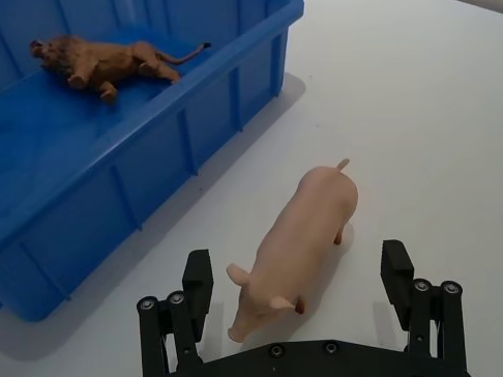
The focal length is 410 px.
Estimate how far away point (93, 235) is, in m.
0.189
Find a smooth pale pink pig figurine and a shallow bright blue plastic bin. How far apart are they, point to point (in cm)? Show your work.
Smooth pale pink pig figurine: pixel (292, 251), depth ≈ 16.9 cm
Shallow bright blue plastic bin: pixel (62, 172), depth ≈ 15.7 cm
Gap across the image ≈ 9.5 cm
Depth gap = 16.9 - 15.7 = 1.2 cm
Straight-line distance = sqrt(gap across the image^2 + depth gap^2) = sqrt(9.5^2 + 1.2^2) = 9.6 cm
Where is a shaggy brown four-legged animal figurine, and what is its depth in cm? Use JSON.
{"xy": [90, 64], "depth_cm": 26.9}
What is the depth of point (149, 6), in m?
0.343
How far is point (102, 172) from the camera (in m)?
0.167
